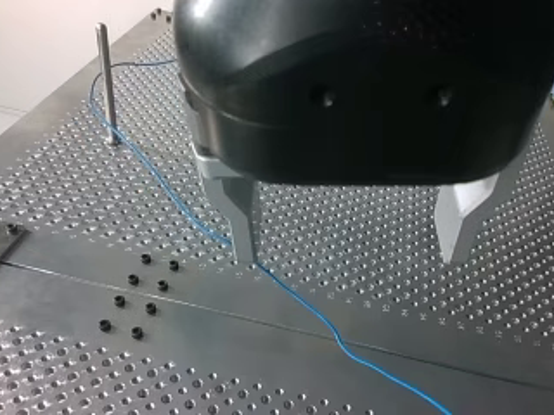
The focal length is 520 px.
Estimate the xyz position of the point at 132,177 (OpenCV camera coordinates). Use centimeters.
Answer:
(-17.8, -3.7, 66.7)

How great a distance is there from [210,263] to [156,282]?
60 mm

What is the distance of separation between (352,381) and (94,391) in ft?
0.722

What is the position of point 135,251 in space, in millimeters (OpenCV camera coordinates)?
(-149, 47, 568)

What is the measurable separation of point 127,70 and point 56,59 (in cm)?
101.7

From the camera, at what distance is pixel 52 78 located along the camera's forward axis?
1804 millimetres

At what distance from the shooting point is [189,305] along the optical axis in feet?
1.704

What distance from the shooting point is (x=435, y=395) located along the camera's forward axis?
1.541 ft

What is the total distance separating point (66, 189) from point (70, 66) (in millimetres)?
1273

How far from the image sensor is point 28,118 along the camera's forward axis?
0.739 m

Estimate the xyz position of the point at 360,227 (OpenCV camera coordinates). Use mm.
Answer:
(103, 25, 642)

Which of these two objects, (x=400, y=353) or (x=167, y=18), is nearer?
(x=400, y=353)

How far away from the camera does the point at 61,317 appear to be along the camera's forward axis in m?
0.493

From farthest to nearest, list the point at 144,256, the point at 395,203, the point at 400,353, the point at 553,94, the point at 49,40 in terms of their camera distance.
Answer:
the point at 49,40 → the point at 553,94 → the point at 395,203 → the point at 144,256 → the point at 400,353

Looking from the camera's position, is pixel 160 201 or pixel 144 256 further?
pixel 160 201

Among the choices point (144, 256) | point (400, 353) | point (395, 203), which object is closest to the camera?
point (400, 353)

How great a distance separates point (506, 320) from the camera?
1.803ft

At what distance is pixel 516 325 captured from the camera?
0.545 meters

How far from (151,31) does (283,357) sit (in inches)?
29.25

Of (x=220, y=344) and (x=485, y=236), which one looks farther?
(x=485, y=236)

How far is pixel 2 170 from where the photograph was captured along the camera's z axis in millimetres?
648

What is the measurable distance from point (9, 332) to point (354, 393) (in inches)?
12.09

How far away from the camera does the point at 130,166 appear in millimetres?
681
